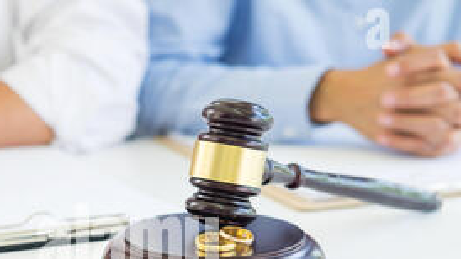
Distance to the spot at <317, 86> exceeds distance to the clipboard clip at <47, 232> by how much? Answer in a sentence.
Answer:
The gap is 13.6 inches.
Which is farther from the spot the photo was taken from, the spot at <243, 133> or the spot at <83, 21>? Answer in a sentence.
Answer:
The spot at <83, 21> is more distant.
How far away from the viewer does the wooden gavel sit? Answer in a sentence.
Answer:
It's about 26.9 inches away.
How far from the camera would you say the spot at <206, 222> is? Tell me briefly.
Answer:
27.9 inches or so.
